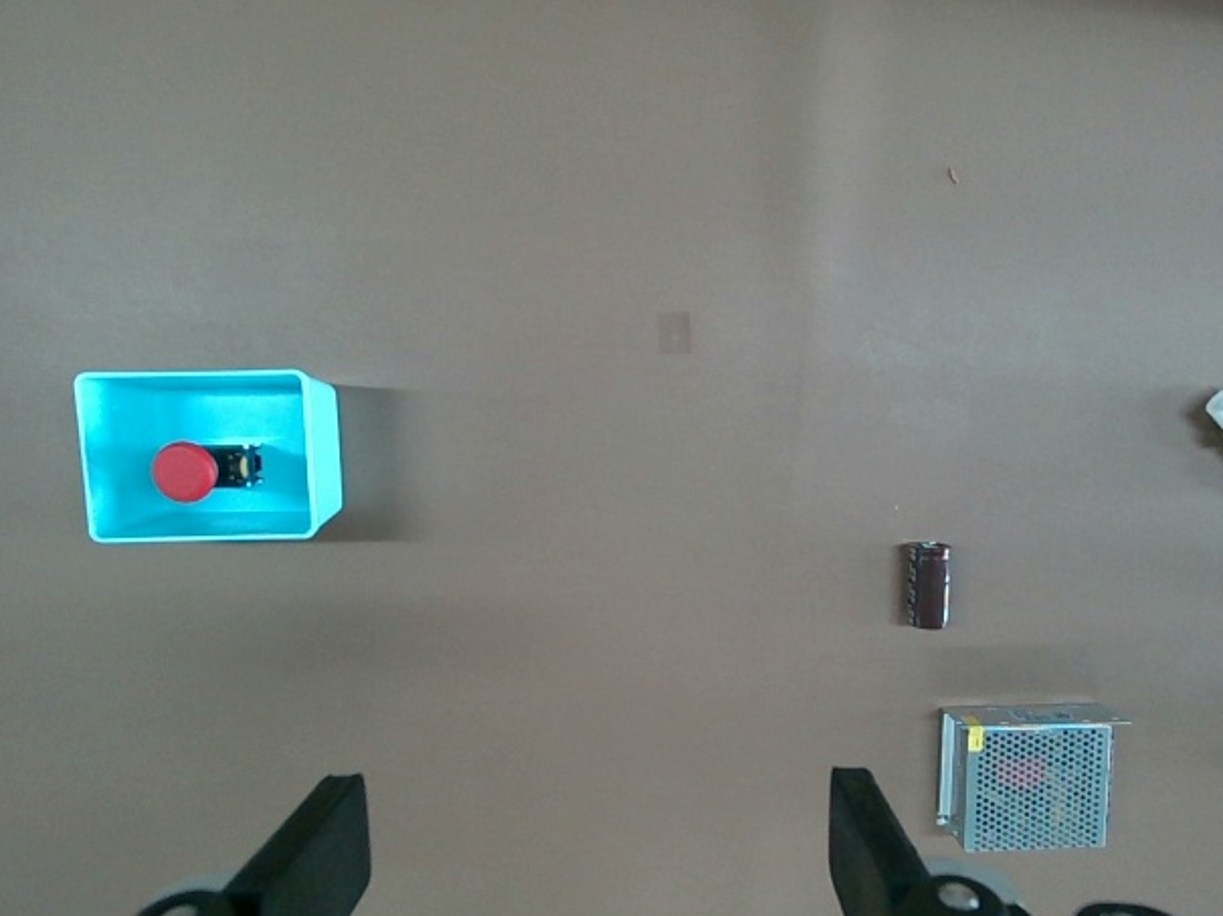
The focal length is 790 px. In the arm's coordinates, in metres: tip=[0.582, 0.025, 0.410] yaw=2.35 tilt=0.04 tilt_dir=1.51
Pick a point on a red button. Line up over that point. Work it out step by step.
Red button: at (186, 470)
Where the gripper would land: (624, 511)
Error right in the image ≈ -0.273 m
Error up in the image ≈ 0.044 m
Image right, in the arm's axes = (cos(yaw), sin(yaw)) = (cos(2.35), sin(2.35)) = (-0.703, 0.711)
Image up, in the arm's axes = (-sin(yaw), cos(yaw)) = (-0.711, -0.703)
Move = error right · image right + error up · image up = -0.273 · (-0.703, 0.711) + 0.044 · (-0.711, -0.703) = (0.161, -0.225) m
New position = tip + move = (0.582, 0.025) + (0.161, -0.225) = (0.743, -0.200) m
Length of the move = √(0.161² + (-0.225)²) = 0.277 m
Already lined up (within 0.02 m)? 0.277 ≥ 0.02, so no
